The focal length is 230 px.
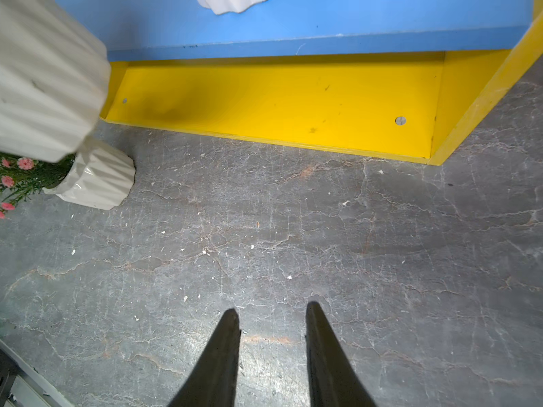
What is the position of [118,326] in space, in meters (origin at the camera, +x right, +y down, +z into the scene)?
(-0.198, 0.148, 0.295)

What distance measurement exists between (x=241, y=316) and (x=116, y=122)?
36.8 centimetres

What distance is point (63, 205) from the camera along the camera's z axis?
38.8 cm

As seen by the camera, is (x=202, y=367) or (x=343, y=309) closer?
(x=202, y=367)

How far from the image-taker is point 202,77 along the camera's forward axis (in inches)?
13.50

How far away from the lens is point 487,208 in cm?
20.8

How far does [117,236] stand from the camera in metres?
0.33

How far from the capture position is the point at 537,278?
0.19 m

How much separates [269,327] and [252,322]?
0.80 inches

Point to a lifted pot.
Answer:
[17,77]

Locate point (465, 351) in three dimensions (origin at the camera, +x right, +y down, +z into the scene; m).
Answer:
(0.156, 0.111, 0.191)

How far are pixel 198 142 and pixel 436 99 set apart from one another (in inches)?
11.47

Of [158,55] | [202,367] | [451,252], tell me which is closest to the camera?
[202,367]

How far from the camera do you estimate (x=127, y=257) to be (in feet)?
1.04

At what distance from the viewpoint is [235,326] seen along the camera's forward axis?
4.02 inches

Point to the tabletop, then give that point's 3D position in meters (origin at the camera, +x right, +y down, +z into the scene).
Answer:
[298,246], at (0.029, 0.043, 0.250)

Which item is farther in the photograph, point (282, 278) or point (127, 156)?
point (127, 156)

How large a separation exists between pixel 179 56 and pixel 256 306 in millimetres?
232

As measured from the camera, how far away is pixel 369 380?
205mm
